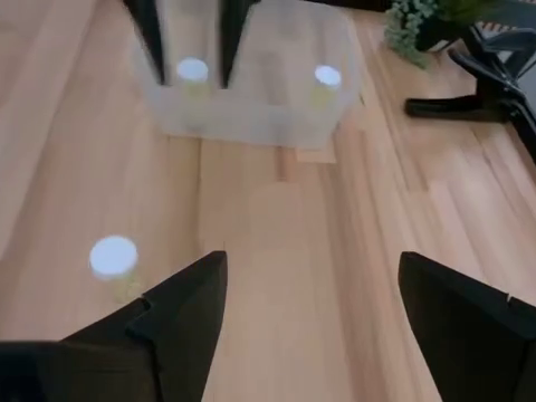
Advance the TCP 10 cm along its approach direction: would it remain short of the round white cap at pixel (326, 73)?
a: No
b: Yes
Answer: b
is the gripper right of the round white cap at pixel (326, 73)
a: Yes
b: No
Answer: b
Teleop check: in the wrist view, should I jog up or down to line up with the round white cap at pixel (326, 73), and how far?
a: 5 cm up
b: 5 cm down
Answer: a
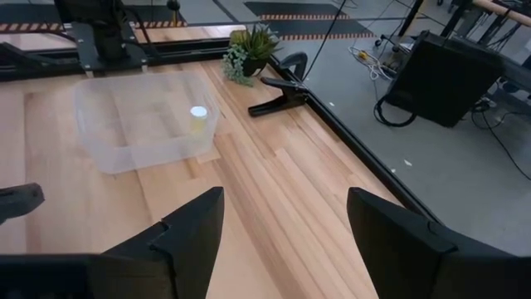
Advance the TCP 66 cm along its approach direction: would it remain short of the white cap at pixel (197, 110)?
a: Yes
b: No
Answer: b
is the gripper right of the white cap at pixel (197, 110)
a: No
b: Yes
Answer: b
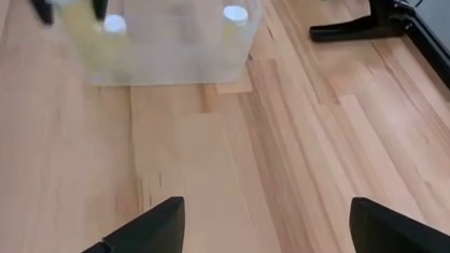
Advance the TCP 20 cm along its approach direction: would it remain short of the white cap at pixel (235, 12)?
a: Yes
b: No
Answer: a
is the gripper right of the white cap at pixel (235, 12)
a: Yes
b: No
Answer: a
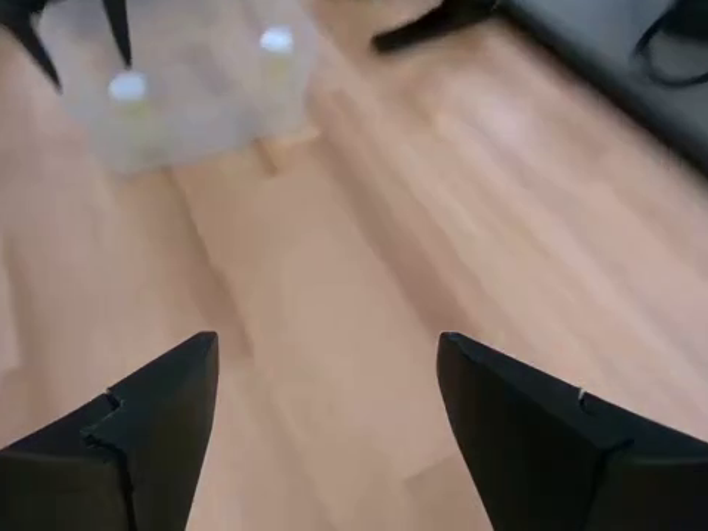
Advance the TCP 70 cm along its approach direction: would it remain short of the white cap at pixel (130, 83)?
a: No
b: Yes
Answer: a
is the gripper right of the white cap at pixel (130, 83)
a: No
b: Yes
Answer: b
